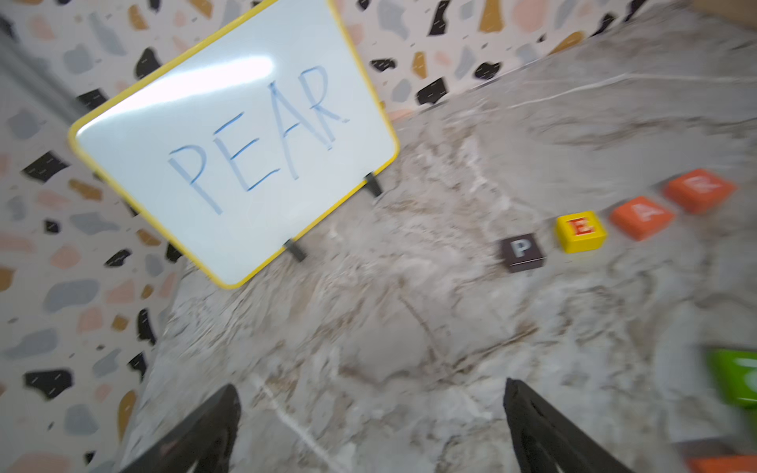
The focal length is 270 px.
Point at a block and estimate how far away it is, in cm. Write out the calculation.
Pixel: (582, 235)
Edge pixels: (578, 213), (584, 250)
Size in the image = √((584 - 578)² + (250 - 213)²) = 37 px
Actual size ≈ 3.3 cm
Depth = focal length · actual size / size in the image = 270 · 3.3 / 37 = 24.1 cm
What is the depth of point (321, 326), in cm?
29.2
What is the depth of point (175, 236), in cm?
30.2
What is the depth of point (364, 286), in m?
0.30
